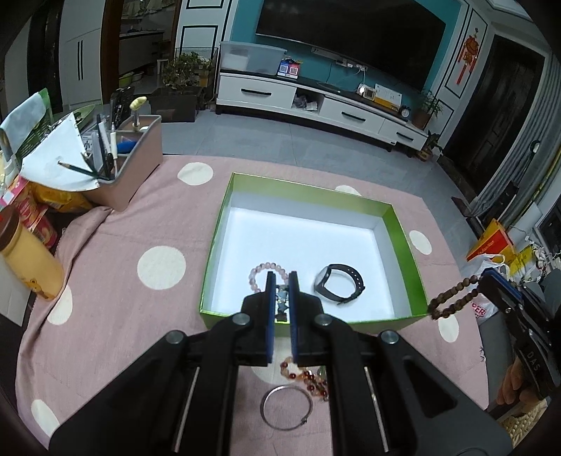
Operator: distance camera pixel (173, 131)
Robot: roughly 51.7 inches
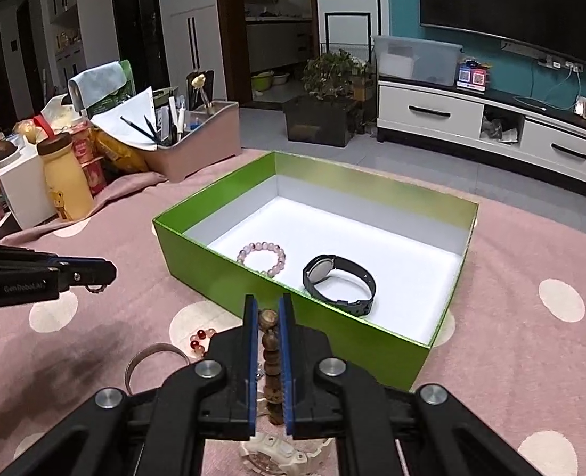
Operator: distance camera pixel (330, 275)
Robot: roughly 13.5 inches
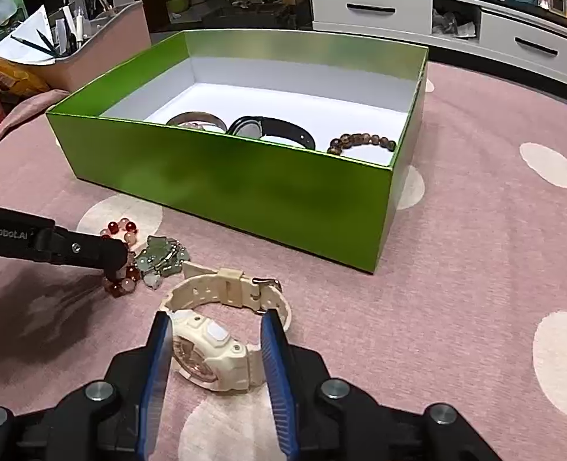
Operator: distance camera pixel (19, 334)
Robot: roughly 7.2 inches
